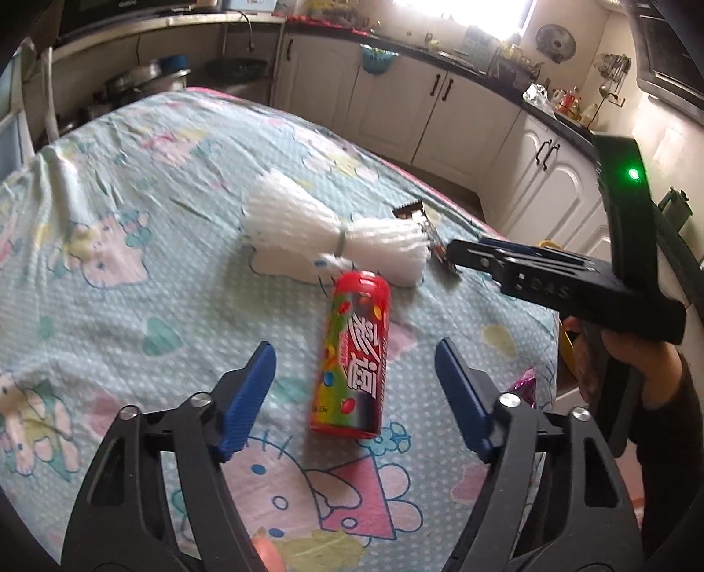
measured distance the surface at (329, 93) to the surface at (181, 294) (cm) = 141.8
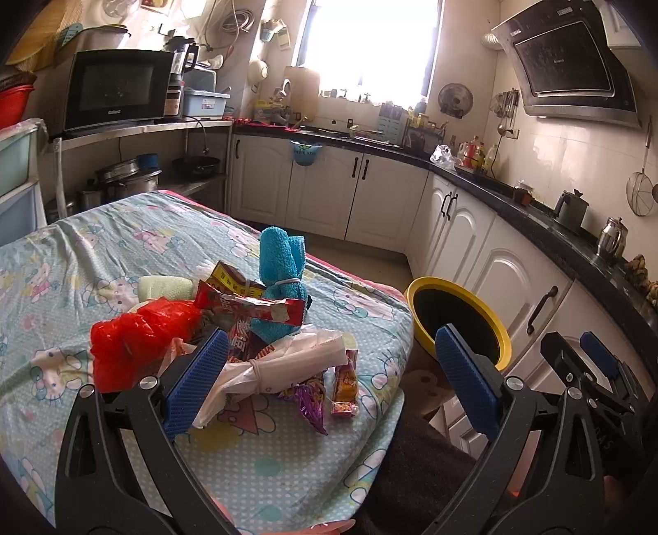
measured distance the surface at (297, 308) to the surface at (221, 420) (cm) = 13.9
